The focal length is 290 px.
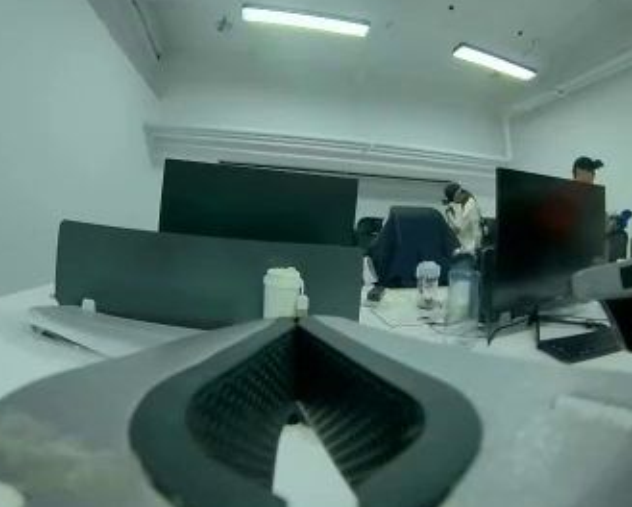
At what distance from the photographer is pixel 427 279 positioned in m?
1.109

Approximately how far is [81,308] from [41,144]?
4.832 ft

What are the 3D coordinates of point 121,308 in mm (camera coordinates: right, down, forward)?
(-481, 164, 661)

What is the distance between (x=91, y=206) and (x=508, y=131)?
16.377ft

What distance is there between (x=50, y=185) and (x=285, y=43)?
295.8 cm

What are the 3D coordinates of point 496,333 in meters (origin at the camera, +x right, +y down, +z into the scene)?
(0.533, 0.259, 0.832)

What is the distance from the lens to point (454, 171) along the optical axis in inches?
143.04

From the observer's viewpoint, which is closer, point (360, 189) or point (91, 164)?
point (91, 164)

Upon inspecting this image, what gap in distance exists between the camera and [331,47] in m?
2.902

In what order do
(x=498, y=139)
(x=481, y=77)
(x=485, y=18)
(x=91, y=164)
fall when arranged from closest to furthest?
(x=91, y=164) < (x=485, y=18) < (x=481, y=77) < (x=498, y=139)

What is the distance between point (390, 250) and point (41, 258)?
83.04 inches

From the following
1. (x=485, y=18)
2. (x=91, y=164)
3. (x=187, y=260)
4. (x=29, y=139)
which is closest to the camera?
(x=187, y=260)

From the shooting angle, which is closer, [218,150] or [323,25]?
[323,25]

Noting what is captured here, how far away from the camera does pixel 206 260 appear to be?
0.691 meters

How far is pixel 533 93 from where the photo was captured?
306.0 centimetres

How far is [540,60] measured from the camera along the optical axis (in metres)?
2.708

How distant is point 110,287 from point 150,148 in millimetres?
3084

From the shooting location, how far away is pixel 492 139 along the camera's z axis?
358.1 centimetres

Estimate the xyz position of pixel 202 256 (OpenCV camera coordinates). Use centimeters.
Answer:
(-27.5, 1.5, 68.8)

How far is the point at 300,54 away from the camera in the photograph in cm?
306.3

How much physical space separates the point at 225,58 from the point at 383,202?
9.456ft

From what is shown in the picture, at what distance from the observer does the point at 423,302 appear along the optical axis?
3.666 feet

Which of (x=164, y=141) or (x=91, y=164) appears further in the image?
(x=164, y=141)
